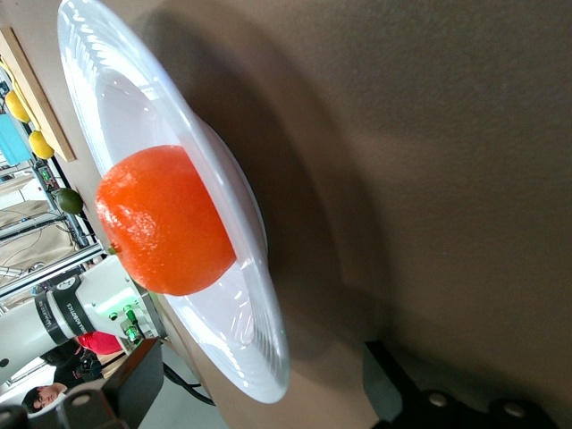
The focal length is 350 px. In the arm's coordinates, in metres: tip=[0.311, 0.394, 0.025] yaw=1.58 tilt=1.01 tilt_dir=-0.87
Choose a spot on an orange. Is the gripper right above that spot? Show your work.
Orange: at (164, 227)
Where the gripper would land: (265, 341)
Gap right in the picture: about -0.039 m
Gap up in the picture: about 0.056 m
Picture right, in the arm's axes = (cos(yaw), sin(yaw)) = (cos(1.58), sin(1.58)) = (-0.009, 1.000)
Picture up, in the arm's axes = (-sin(yaw), cos(yaw)) = (-1.000, -0.009)
Move = gap right * picture right + gap up * picture up = -0.039 * (-0.009, 1.000) + 0.056 * (-1.000, -0.009) = (-0.056, -0.040) m
Goal = tip + move = (0.311, 0.394) + (-0.056, -0.040) = (0.255, 0.354) m
Length of the move = sqrt((-0.056)^2 + (-0.040)^2) = 0.069 m
Lined up (within 0.02 m)? 0.069 >= 0.02, so no
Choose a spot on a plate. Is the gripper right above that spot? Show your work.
Plate: at (131, 111)
Where the gripper would land: (265, 341)
Gap right in the picture: about -0.126 m
Gap up in the picture: about 0.072 m
Picture right, in the arm's axes = (cos(yaw), sin(yaw)) = (cos(1.58), sin(1.58)) = (-0.009, 1.000)
Picture up, in the arm's axes = (-sin(yaw), cos(yaw)) = (-1.000, -0.009)
Move = gap right * picture right + gap up * picture up = -0.126 * (-0.009, 1.000) + 0.072 * (-1.000, -0.009) = (-0.071, -0.127) m
Goal = tip + move = (0.311, 0.394) + (-0.071, -0.127) = (0.240, 0.267) m
Length of the move = sqrt((-0.071)^2 + (-0.127)^2) = 0.145 m
Lined up (within 0.02 m)? 0.145 >= 0.02, so no
